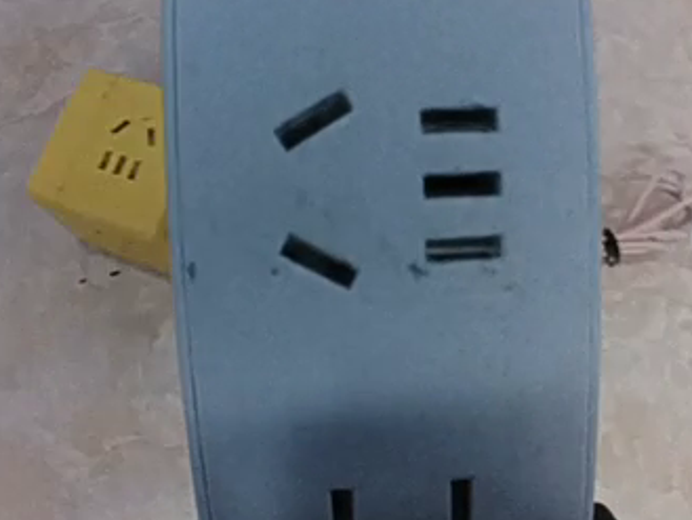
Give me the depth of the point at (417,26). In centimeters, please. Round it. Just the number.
7

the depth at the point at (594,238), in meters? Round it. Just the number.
0.07

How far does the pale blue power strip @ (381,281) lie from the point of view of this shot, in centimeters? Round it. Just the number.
7

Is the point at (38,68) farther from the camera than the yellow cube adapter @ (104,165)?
yes

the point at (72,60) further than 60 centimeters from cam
no

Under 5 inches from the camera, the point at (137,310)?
no

